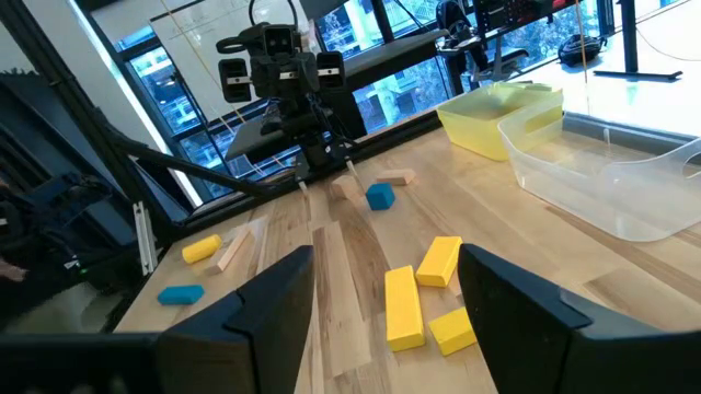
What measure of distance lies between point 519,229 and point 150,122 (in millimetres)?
3608

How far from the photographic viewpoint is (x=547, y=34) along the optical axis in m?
3.44

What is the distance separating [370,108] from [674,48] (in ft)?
8.38

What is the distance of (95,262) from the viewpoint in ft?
2.55

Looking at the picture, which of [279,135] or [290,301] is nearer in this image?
[290,301]

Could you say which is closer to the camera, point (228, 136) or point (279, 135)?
point (279, 135)

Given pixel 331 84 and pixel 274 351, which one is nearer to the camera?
pixel 274 351

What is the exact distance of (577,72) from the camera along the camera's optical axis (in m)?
3.36

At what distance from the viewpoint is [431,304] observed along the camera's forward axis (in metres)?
0.33

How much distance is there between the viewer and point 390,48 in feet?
3.99

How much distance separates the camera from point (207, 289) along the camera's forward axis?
1.674 feet

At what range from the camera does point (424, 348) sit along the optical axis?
11.28 inches

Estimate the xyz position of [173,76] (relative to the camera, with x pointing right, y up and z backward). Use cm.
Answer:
(-165.7, 109.9, -318.2)

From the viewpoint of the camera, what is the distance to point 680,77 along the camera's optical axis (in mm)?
2493

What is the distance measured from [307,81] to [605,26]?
13.696 feet

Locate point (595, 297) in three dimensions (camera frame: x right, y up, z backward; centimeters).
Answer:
(18.2, -7.6, -26.9)

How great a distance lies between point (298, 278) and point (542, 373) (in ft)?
0.18

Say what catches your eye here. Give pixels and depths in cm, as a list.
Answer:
- yellow bars (404,309): 31.3 cm
